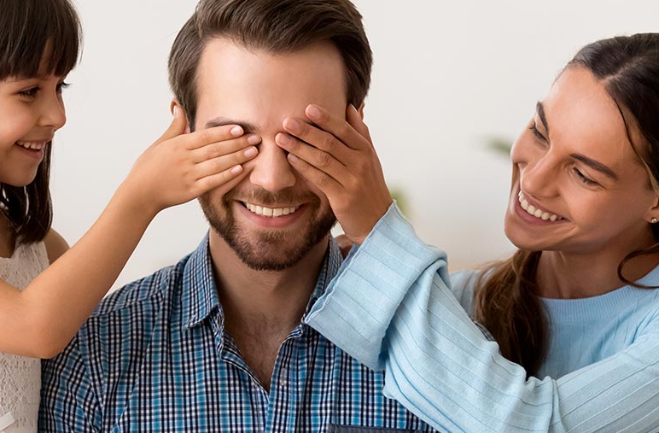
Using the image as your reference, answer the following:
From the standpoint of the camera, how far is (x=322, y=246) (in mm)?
1691

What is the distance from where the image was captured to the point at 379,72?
515cm

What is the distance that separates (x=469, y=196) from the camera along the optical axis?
16.9 ft

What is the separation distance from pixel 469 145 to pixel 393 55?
444mm

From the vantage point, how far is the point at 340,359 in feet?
5.40

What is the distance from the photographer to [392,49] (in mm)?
5139

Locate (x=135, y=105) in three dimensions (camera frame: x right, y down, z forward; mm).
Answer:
(-716, -407, 4972)

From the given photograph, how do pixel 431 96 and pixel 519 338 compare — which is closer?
pixel 519 338

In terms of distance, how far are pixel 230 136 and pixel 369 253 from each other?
20 centimetres

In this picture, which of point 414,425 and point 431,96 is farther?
point 431,96

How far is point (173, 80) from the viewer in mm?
1654

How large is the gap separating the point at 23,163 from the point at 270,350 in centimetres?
39

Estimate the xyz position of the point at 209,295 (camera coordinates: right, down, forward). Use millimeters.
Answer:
(-148, 97, 1647)

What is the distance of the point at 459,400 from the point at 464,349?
6 centimetres

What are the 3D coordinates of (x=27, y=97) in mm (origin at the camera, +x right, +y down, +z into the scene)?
(-374, -147, 1669)

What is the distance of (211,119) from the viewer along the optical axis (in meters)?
1.57

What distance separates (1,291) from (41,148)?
266 mm

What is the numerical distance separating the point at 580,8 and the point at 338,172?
3.87 meters

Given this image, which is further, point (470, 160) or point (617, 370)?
point (470, 160)

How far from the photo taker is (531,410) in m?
1.48

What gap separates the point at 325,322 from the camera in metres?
1.52
